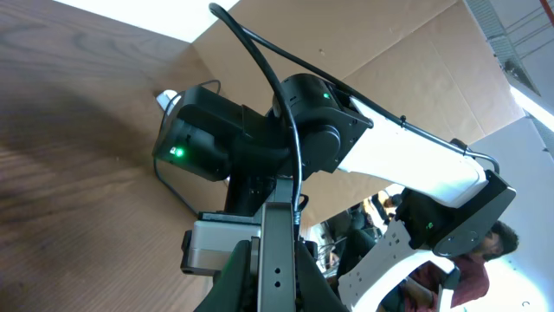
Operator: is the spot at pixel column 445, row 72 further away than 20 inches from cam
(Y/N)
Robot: Y
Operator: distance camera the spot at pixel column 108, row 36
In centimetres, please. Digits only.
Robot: 59.5
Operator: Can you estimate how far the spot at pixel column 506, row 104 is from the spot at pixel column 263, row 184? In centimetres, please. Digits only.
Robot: 91.7
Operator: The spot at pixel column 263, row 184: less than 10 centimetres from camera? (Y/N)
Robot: N
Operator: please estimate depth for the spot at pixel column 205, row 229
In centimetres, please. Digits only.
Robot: 14.5
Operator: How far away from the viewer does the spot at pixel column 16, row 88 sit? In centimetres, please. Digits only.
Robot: 35.1
